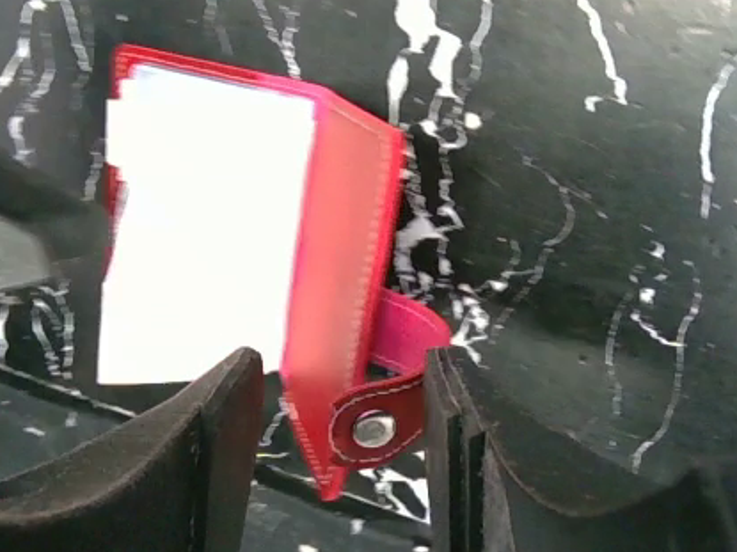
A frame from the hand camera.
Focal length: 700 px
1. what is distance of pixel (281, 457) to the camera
0.275 m
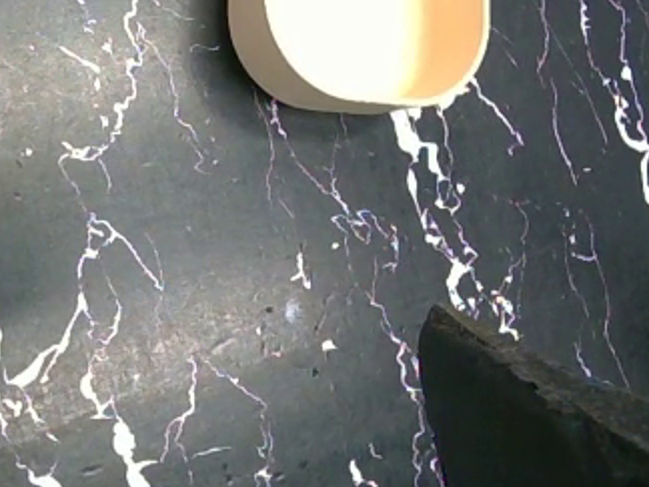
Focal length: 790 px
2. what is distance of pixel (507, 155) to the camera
0.394 m
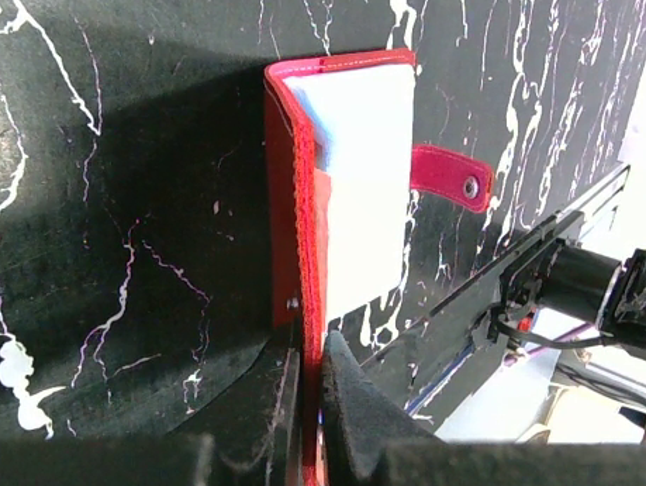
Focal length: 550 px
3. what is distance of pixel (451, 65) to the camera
0.263 m
